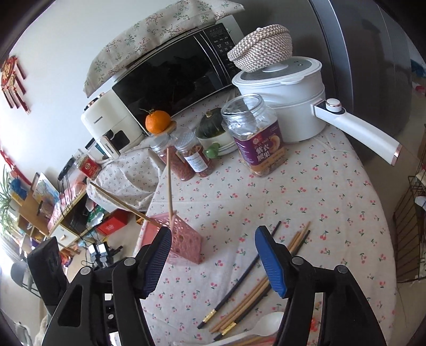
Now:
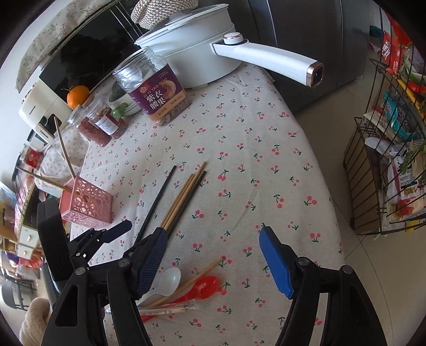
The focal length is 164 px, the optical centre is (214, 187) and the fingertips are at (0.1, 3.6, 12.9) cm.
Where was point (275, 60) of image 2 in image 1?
[369, 137]
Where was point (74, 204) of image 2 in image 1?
[172, 244]
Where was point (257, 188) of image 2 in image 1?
[349, 248]
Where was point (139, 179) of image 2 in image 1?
[238, 227]
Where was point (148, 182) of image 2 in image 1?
[250, 232]
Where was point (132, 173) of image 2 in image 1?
[228, 219]
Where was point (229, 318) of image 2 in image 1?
out of view
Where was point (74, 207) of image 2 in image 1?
[171, 247]
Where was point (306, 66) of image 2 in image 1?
[393, 149]
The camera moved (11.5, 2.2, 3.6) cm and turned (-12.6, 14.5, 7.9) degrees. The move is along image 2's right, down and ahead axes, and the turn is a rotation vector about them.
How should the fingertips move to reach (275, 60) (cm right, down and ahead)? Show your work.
In image 1: (369, 137)
Lens distortion: too large to triangulate
Depth by eye ≈ 16.3 cm
Right of the camera ≈ 8.4 cm
Down from the camera ≈ -17.3 cm
Offset = (right, down, depth) - fingertips = (8.4, -17.3, 16.3) - (0.1, 3.6, 12.9) = (8.3, -20.9, 3.4) cm
Is that point where the fingertips would close? no
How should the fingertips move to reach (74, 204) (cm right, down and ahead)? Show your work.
In image 1: (172, 244)
Lens distortion: too large to triangulate
Depth by eye ≈ 20.1 cm
Right of the camera ≈ -23.4 cm
Down from the camera ≈ 2.9 cm
Offset = (right, down, depth) - fingertips = (-23.4, 2.9, 20.1) - (0.1, 3.6, 12.9) = (-23.5, -0.7, 7.2) cm
Is that point where the fingertips would close? no
